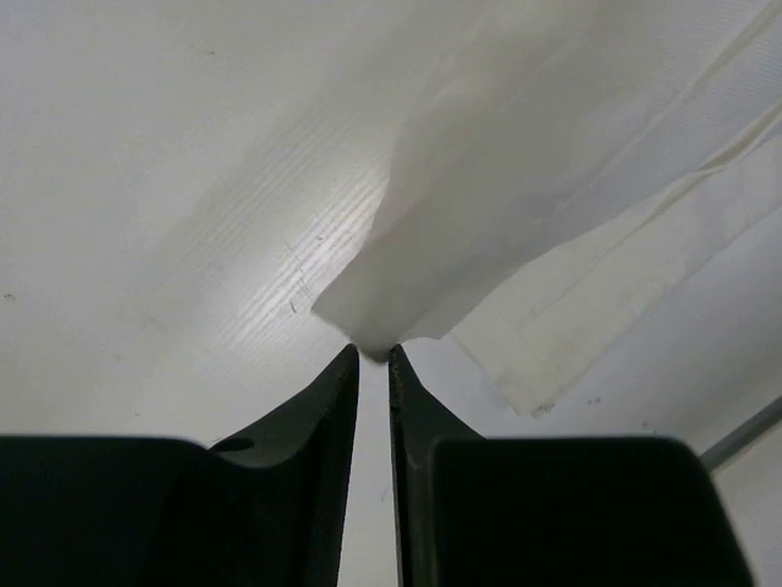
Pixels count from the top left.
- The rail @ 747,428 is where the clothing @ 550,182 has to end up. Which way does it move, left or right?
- right
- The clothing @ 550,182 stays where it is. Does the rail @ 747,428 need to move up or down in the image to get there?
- up
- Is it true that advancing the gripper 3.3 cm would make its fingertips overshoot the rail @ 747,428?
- no
